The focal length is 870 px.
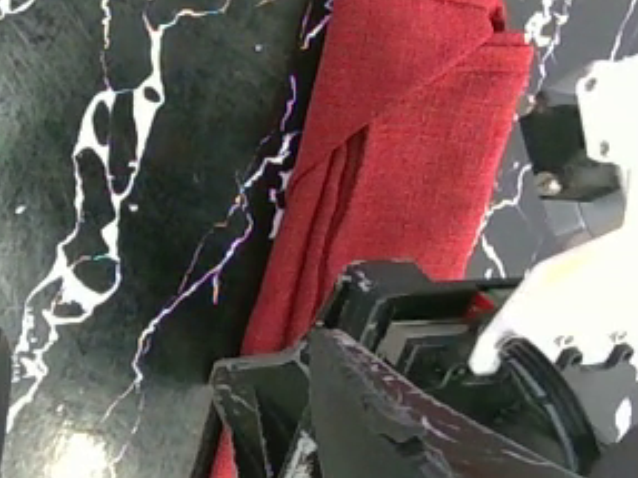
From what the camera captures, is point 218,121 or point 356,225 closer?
point 218,121

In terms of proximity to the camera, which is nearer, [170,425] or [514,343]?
[514,343]

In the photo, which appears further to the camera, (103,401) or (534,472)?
(103,401)

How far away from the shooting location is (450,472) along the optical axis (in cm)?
9.0

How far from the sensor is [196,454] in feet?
1.063

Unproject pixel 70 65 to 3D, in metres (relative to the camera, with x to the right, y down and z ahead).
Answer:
(-0.077, -0.054, 0.260)

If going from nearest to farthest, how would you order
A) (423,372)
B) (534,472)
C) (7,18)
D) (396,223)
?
1. (534,472)
2. (423,372)
3. (7,18)
4. (396,223)

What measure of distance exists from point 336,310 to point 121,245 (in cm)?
9.4

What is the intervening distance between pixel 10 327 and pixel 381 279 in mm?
124

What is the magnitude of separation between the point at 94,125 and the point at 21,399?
0.305 feet

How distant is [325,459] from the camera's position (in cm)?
14.2

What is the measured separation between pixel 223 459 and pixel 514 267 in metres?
0.165

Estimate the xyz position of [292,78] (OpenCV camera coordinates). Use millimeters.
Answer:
(-10, -57, 312)

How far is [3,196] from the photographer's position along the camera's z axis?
25.6 centimetres

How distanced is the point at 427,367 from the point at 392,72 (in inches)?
5.03

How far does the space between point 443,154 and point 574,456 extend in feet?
0.481

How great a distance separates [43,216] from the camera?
0.266 m

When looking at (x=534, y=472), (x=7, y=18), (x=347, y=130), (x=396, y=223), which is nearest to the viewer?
(x=534, y=472)

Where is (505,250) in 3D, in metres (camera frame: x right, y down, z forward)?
(0.081, 0.005, 0.403)

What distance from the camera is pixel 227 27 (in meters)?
0.291

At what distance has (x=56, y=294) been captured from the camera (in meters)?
0.274

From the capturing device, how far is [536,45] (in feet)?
1.267

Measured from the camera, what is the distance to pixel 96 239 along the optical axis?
279 mm
